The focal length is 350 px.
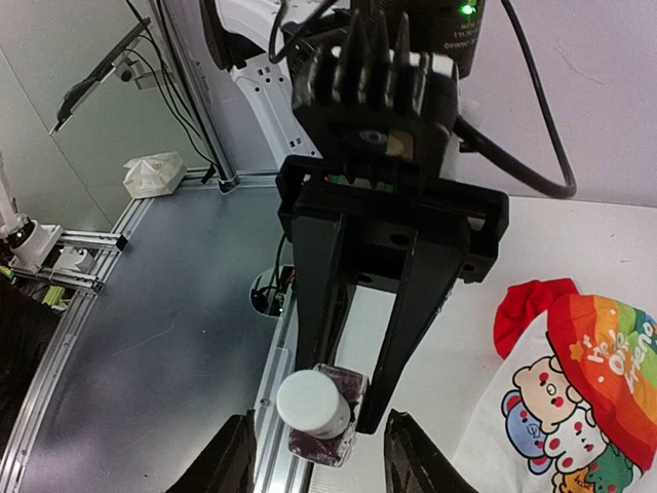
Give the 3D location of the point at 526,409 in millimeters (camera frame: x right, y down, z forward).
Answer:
(239, 189, 335)

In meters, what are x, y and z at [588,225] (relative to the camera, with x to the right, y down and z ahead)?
(0.517, -0.042, 0.549)

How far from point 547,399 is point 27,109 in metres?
1.86

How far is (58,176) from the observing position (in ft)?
4.58

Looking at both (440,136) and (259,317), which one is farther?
(259,317)

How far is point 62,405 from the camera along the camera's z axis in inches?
19.08

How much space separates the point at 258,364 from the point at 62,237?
2.290ft

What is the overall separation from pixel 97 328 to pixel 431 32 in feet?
2.34

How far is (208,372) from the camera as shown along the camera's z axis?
496 millimetres

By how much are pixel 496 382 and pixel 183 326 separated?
1.596 ft

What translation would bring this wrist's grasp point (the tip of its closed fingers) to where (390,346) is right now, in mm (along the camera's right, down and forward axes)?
(22, -16, 27)

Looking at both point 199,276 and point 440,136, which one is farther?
point 199,276

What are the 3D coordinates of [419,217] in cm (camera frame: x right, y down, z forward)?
(3.8, -1.2, 13.2)

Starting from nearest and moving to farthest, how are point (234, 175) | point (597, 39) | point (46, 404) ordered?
point (597, 39), point (46, 404), point (234, 175)

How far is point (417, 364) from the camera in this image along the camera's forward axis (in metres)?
0.46

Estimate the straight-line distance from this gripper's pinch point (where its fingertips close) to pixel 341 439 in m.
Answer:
0.01

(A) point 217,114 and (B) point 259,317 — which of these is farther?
(A) point 217,114

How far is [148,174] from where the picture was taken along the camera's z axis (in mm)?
782

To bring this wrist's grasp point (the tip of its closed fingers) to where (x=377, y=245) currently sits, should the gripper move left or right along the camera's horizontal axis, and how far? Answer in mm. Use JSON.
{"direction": "right", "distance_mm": 21}

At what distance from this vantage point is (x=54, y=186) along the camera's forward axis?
1462 millimetres

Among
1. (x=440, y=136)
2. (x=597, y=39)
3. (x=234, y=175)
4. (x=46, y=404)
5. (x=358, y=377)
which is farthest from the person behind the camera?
(x=234, y=175)

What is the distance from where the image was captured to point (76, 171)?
1.35 m

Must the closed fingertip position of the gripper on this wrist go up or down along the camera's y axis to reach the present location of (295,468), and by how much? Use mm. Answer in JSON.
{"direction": "down", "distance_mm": 229}

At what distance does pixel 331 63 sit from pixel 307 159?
0.280ft

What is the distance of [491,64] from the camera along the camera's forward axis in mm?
469

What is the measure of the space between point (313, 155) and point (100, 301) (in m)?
0.53

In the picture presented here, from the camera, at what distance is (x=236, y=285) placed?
0.60 meters
